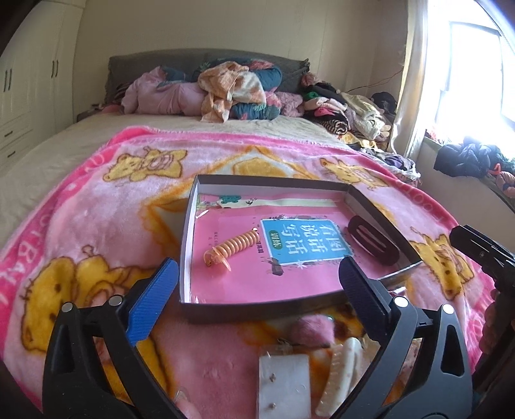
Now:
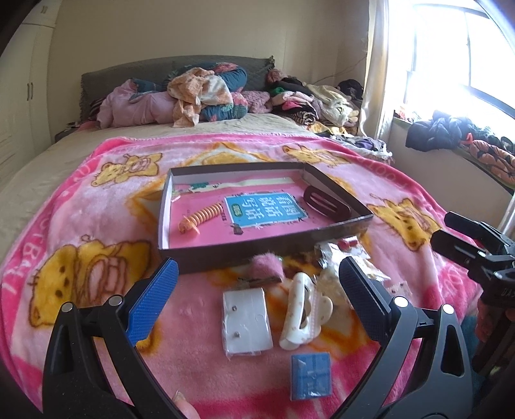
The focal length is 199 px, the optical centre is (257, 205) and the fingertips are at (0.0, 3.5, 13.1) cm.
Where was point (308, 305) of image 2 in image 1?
[355, 375]
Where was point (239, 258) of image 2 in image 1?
[280, 312]
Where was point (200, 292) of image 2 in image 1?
[229, 351]
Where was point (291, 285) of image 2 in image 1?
[339, 349]
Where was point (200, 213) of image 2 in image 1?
[232, 242]
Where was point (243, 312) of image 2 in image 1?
[283, 383]
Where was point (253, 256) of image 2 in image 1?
[299, 313]
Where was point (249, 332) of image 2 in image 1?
[287, 403]
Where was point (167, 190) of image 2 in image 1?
[192, 202]
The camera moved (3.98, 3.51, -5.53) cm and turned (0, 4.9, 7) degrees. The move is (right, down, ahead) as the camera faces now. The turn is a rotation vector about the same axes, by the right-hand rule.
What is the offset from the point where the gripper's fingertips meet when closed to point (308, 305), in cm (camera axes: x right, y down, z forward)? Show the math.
In image 1: (355, 375)
Lens distortion: too large to triangulate
Depth: about 16.4 cm
Right of the camera: about 4.8 cm
Down from the camera: about 9.3 cm
From the fingertips = (right, down, depth) - fingertips = (4.8, 9.3, 16.4) - (0.0, 3.5, 13.1) = (4.8, 5.8, 3.3) cm
Between the fingers? no
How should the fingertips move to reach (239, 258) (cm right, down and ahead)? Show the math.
In image 1: (280, 312)
Lens distortion: too large to triangulate
Depth: about 21.6 cm
Right of the camera: about -1.9 cm
Down from the camera: about 6.0 cm
From the fingertips = (right, down, depth) - fingertips = (-1.9, 6.0, 21.6) - (0.0, 3.5, 13.1) = (-1.9, 2.5, 8.5) cm
Between the fingers? no
